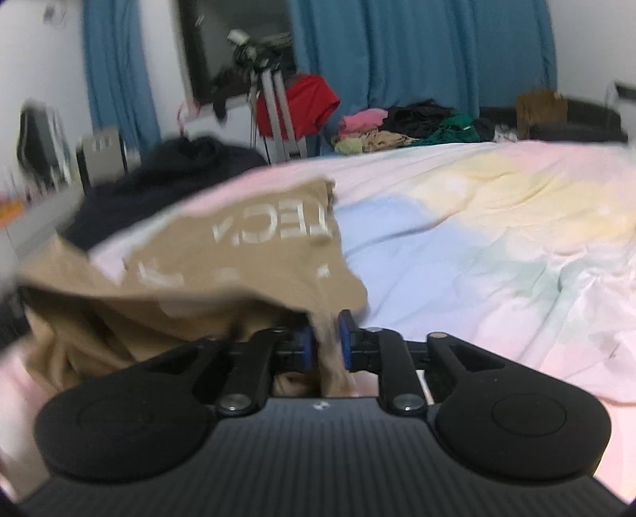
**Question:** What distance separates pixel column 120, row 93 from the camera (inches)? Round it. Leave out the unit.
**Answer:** 54

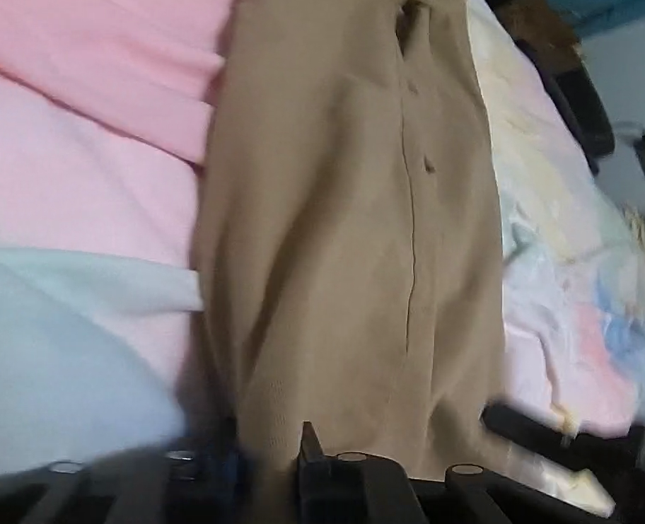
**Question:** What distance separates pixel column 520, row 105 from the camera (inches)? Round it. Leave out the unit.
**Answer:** 28

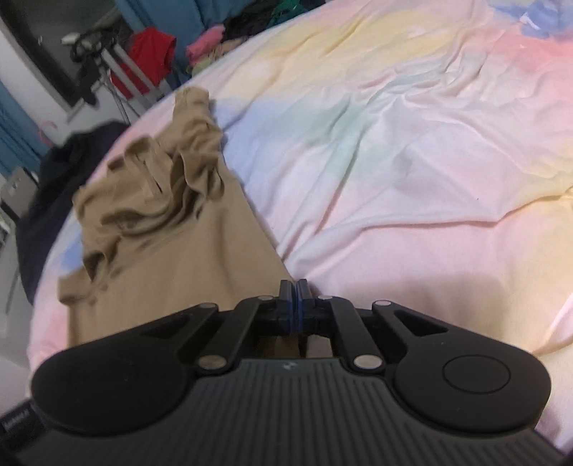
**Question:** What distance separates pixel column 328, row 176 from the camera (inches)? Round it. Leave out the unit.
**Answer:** 8

